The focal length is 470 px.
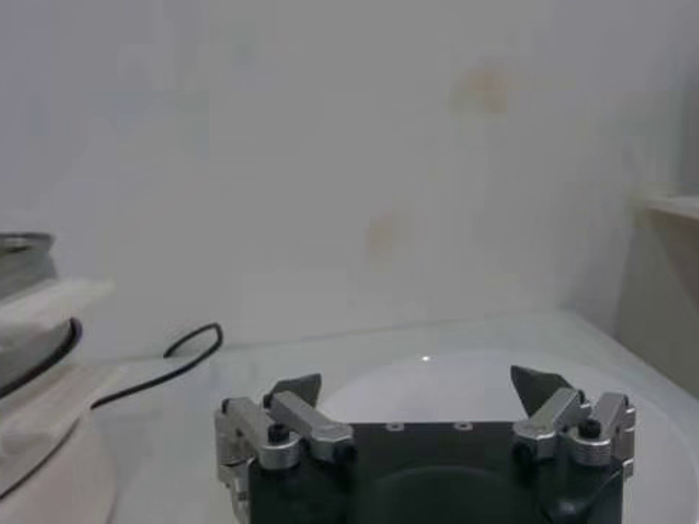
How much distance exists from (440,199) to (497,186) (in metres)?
0.084

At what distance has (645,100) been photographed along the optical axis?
2.053 ft

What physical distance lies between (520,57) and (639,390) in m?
0.434

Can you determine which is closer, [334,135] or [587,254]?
[334,135]

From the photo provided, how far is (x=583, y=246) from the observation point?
0.674 meters

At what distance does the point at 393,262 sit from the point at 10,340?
0.466 meters

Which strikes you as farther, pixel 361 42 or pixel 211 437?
pixel 361 42

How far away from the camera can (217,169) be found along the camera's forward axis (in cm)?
62.3

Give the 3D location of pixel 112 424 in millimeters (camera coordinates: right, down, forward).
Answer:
(-255, 176, 531)

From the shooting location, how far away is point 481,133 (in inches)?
24.61

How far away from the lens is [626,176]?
0.652 meters

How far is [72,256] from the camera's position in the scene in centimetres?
64.9

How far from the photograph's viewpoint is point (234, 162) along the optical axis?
0.621 m

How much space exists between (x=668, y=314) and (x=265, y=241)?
638 mm

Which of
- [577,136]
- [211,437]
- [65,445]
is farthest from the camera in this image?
[577,136]

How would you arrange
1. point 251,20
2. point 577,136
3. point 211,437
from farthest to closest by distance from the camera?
point 577,136 > point 251,20 > point 211,437

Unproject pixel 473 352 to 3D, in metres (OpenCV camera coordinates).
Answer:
(0.140, 0.102, 0.519)

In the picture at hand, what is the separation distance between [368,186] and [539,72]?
27.4cm

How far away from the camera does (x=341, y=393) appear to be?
47.3cm

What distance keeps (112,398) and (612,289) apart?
690 millimetres

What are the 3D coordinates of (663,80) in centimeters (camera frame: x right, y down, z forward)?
(44.0, -25.5, 62.0)

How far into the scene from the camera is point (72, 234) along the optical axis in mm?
644
